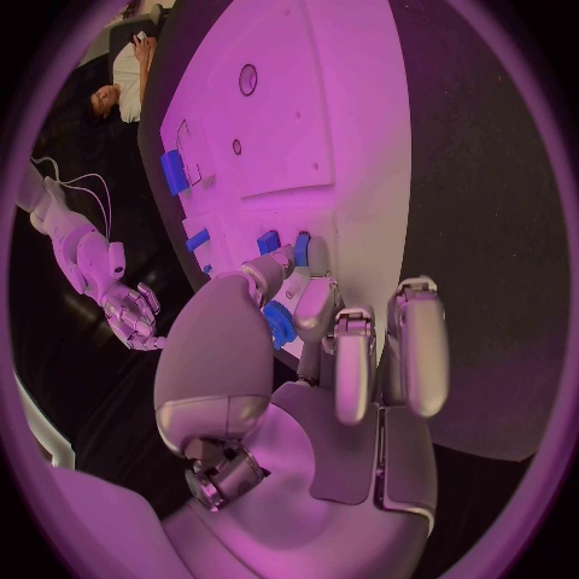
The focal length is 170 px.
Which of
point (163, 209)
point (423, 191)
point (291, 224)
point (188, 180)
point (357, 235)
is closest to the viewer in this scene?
point (423, 191)

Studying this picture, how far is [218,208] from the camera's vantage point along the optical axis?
203mm

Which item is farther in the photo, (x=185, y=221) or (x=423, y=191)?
(x=185, y=221)

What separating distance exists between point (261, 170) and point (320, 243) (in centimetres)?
7.2

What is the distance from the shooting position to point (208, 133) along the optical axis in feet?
0.473

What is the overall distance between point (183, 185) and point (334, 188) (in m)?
0.243

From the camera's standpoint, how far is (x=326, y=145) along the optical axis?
91 millimetres

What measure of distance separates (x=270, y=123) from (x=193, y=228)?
9.00 inches

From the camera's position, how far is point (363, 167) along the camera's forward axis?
89 millimetres

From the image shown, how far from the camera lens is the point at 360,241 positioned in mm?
117

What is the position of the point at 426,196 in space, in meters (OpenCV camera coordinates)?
(0.084, -0.047, 0.075)

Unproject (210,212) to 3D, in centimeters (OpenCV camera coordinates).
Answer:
(-11.7, -9.0, 21.2)

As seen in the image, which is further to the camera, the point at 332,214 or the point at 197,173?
the point at 197,173

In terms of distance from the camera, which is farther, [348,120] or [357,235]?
[357,235]

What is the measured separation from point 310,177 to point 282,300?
136 millimetres

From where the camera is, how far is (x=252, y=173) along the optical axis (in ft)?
0.438

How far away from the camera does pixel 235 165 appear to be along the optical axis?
140mm

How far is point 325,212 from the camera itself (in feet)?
0.386

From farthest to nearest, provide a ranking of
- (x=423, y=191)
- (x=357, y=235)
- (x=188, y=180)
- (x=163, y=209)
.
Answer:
(x=163, y=209) > (x=188, y=180) > (x=357, y=235) > (x=423, y=191)

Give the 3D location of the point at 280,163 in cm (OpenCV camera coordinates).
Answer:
(-0.9, -7.9, 11.4)

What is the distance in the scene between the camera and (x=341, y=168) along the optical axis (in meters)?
0.097

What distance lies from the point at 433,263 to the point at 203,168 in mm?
242

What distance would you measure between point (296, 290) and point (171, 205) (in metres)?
0.375
